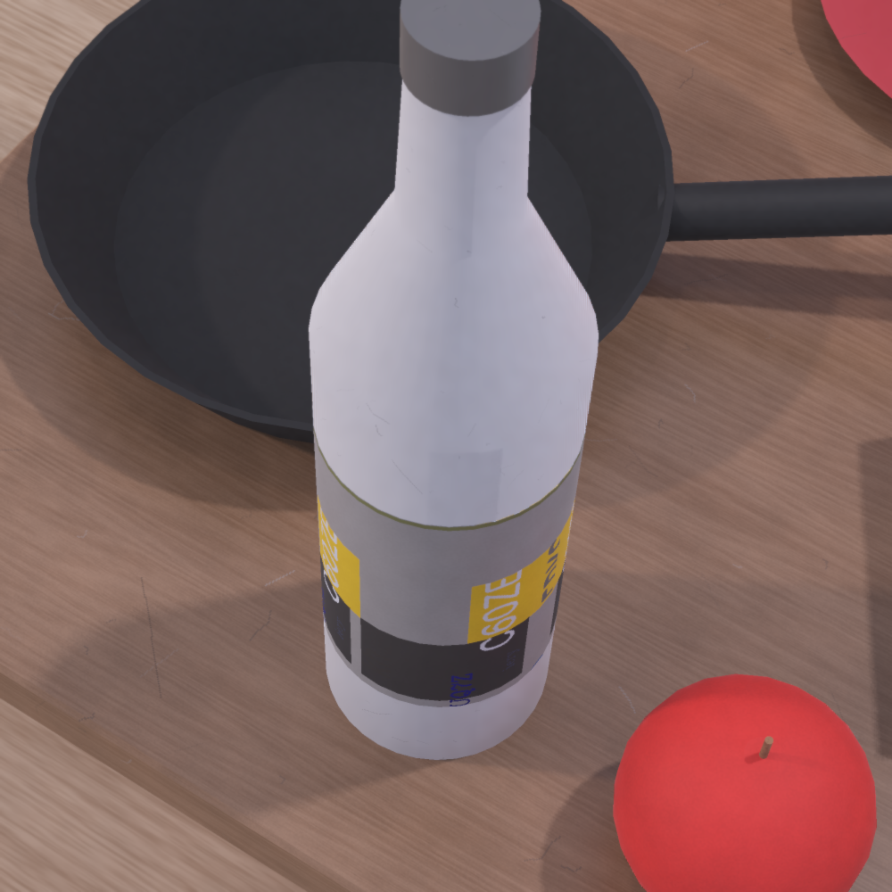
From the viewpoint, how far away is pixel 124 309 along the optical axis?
0.740 metres

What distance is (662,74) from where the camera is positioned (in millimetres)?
823

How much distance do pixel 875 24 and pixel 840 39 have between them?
2.6 cm

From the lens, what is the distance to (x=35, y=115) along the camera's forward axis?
1.940 metres

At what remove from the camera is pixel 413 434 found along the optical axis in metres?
0.492

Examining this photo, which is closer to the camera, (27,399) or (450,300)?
(450,300)

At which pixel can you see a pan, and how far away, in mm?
(293, 155), 787 mm

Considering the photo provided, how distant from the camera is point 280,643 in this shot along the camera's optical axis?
671mm

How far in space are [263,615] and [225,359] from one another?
107mm

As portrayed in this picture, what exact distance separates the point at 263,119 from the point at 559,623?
0.254m

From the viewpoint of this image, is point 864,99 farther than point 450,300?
Yes

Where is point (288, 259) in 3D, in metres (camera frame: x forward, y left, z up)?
(0.758, 0.061, 0.072)

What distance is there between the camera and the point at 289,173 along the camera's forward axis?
30.78 inches

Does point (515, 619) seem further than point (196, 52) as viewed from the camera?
No

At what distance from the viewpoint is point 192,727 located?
653mm

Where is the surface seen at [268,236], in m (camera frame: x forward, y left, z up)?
(0.764, 0.069, 0.081)

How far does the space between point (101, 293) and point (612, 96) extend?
213 millimetres

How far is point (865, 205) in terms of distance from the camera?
71.4cm
